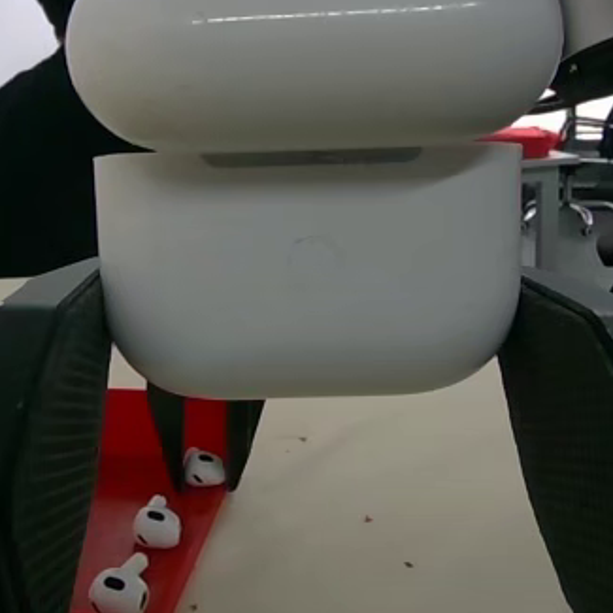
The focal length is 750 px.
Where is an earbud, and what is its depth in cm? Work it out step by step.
Pixel: (115, 593)
Opposite edges: (91, 587), (148, 587)
Apparent size = 148 - 91 = 57 px
Actual size ≈ 2.0 cm
Depth = focal length × actual size / apparent size = 750 × 2.0 / 57 = 26.3 cm
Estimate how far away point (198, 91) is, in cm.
7.5
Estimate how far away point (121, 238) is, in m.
0.087
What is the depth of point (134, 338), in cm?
8.8
